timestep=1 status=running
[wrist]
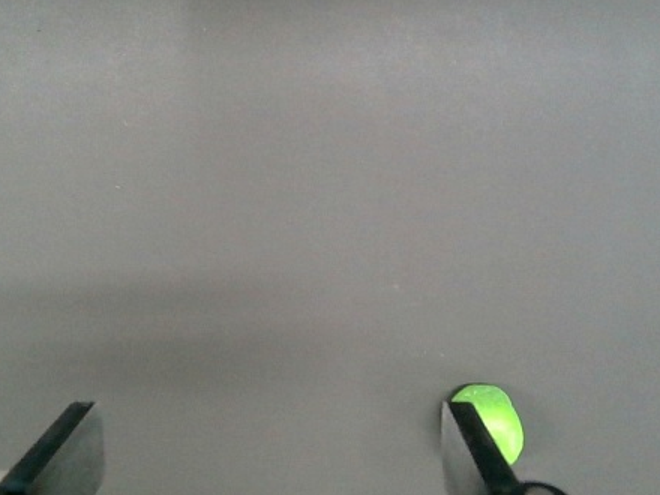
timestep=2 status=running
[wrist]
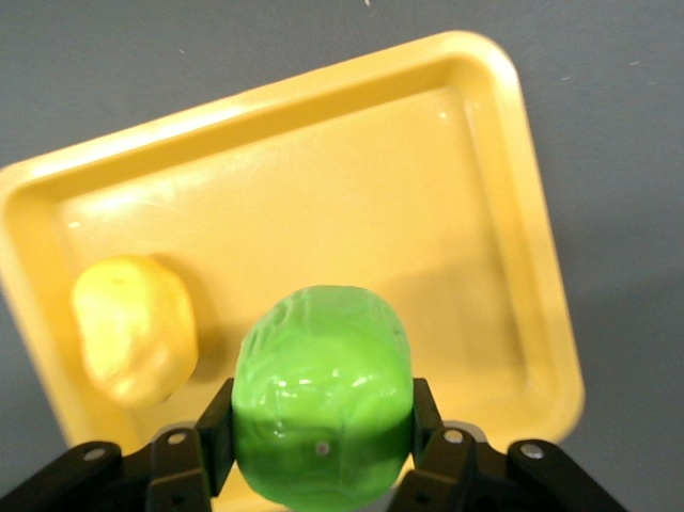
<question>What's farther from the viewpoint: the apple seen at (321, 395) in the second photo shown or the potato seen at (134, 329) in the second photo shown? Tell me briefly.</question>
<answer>The potato is farther.</answer>
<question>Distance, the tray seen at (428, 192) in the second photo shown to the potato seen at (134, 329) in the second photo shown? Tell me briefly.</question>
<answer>Estimated: 192 mm.</answer>
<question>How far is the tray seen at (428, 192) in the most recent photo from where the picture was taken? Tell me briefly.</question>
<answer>Close to 269 mm.</answer>
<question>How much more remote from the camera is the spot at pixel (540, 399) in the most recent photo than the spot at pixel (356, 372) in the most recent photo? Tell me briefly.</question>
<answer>Around 151 mm deeper.</answer>
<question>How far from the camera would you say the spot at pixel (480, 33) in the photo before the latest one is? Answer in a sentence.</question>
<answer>The camera is 536 mm from the spot at pixel (480, 33) in the photo before the latest one.</answer>
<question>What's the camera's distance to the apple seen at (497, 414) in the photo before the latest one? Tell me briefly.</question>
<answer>About 557 mm from the camera.</answer>
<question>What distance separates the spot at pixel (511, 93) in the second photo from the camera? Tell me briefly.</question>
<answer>It's 237 mm away.</answer>
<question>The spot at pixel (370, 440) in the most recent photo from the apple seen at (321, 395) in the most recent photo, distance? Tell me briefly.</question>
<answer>~20 mm</answer>
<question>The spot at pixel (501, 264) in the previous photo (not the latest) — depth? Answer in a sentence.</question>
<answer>The camera is 583 mm from the spot at pixel (501, 264) in the previous photo (not the latest).</answer>
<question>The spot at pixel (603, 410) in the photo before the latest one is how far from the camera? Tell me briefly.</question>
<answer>Approximately 619 mm.</answer>
